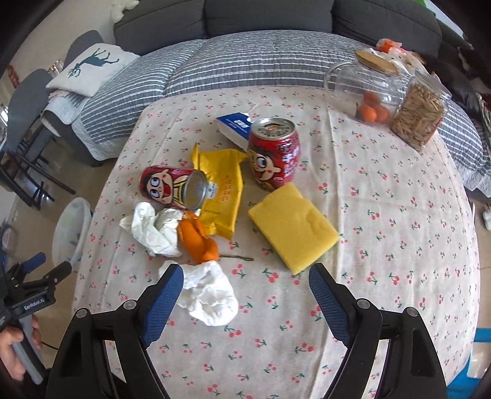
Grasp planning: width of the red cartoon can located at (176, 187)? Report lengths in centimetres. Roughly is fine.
5 cm
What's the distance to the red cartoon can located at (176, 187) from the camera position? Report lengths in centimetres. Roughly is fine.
20 cm
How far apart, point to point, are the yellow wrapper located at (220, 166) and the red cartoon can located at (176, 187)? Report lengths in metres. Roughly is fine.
0.07 m
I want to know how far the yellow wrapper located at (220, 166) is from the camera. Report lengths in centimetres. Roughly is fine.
25 cm
